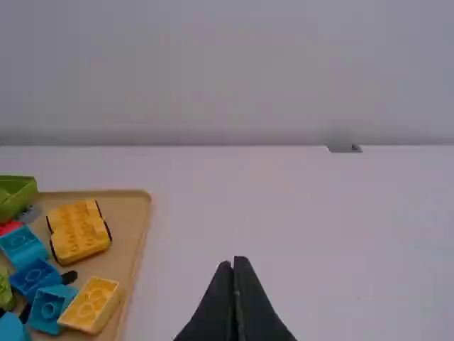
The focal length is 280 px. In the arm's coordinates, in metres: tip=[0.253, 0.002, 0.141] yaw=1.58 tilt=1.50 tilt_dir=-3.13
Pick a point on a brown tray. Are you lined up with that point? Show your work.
Brown tray: pixel (128, 213)
Spot straight below the gripper: below the image
Error right in the image: about -0.147 m
Error up in the image: about 0.242 m
Image right, in the arm's axes = (cos(yaw), sin(yaw)) = (cos(1.58), sin(1.58)) = (-0.009, 1.000)
Image up, in the arm's axes = (-sin(yaw), cos(yaw)) = (-1.000, -0.009)
Move = error right * image right + error up * image up = -0.147 * (-0.009, 1.000) + 0.242 * (-1.000, -0.009) = (-0.241, -0.149) m
New position = tip + move = (0.253, 0.002) + (-0.241, -0.149) = (0.012, -0.147) m
Distance to move = sqrt((-0.241)^2 + (-0.149)^2) = 0.283 m
Lined up (within 0.02 m)? 0.283 >= 0.02, so no
